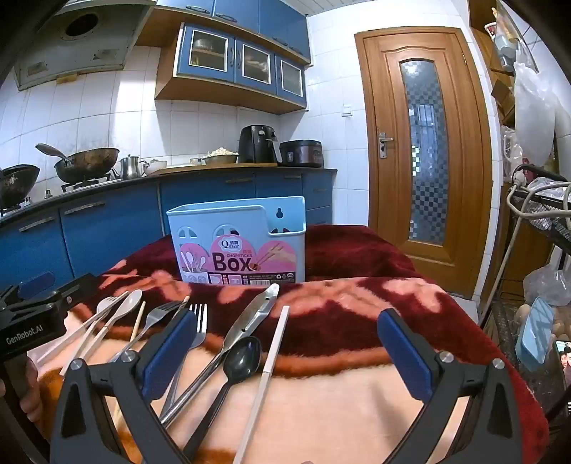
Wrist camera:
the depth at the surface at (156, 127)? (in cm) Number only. 96.4
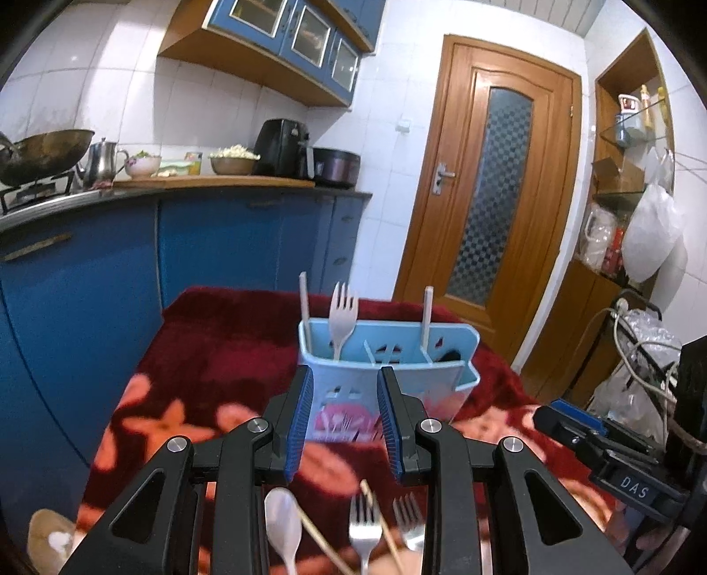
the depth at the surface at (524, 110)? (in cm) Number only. 97.5
